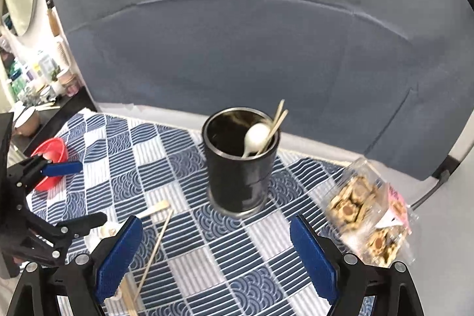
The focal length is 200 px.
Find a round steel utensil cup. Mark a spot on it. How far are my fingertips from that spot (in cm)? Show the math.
Where the fingertips would meet: at (215, 218), depth ≈ 12.9 cm
Round steel utensil cup: at (238, 182), depth ≈ 27.2 cm
Forward = object depth - fingertip depth = 27.2 - 12.9 = 14.3 cm
Right of the fingertips ≈ 3.3 cm
Down from the fingertips ≈ -1.0 cm
Total distance = √(forward² + right² + down²) = √(14.3² + 3.3² + (-1.0)²) = 14.7 cm
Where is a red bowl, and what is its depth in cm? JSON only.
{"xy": [53, 150], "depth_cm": 43.2}
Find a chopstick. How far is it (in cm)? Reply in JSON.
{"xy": [171, 212], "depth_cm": 37.0}
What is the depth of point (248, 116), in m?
0.298
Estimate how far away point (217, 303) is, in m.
0.266
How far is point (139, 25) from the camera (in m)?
0.357
